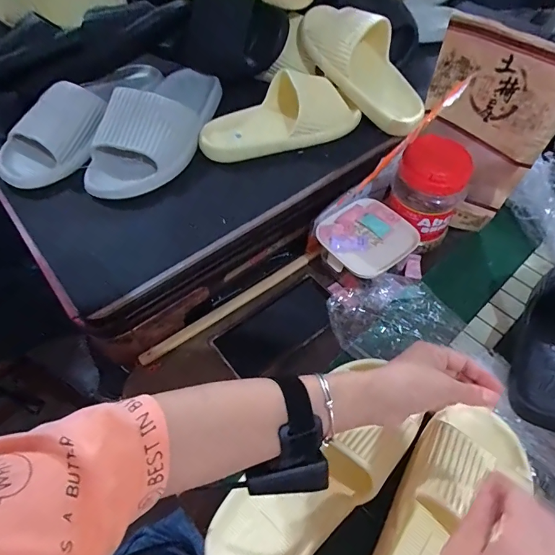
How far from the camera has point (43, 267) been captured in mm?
448

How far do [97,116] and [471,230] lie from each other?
1.794 feet

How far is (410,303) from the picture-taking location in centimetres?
48.5

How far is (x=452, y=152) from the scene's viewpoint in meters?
0.48

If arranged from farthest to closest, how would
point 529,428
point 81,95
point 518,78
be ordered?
point 81,95
point 518,78
point 529,428

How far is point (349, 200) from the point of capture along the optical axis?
54.9 cm

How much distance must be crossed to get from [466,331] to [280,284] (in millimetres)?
245

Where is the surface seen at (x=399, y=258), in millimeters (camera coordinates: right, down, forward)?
(152, -24, 488)

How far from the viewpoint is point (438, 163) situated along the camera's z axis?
0.49 meters

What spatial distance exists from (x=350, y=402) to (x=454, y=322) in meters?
0.24

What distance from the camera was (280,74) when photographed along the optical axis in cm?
54.4

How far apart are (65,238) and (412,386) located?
44.6 centimetres

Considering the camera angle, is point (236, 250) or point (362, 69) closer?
point (236, 250)

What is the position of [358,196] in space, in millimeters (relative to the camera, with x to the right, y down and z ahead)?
(116, -116, 557)

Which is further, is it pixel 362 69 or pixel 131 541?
pixel 362 69

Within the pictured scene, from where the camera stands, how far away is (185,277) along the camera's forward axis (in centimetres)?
45.0

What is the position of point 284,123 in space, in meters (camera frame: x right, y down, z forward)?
(0.010, -0.224, 0.568)

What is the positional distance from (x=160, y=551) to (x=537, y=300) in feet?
1.69

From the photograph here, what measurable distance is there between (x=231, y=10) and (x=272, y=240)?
350 mm

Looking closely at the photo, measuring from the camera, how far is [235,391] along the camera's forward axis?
0.29 meters

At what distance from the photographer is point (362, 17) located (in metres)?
0.56

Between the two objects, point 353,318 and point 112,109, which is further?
point 112,109

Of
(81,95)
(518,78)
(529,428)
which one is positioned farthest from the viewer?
(81,95)
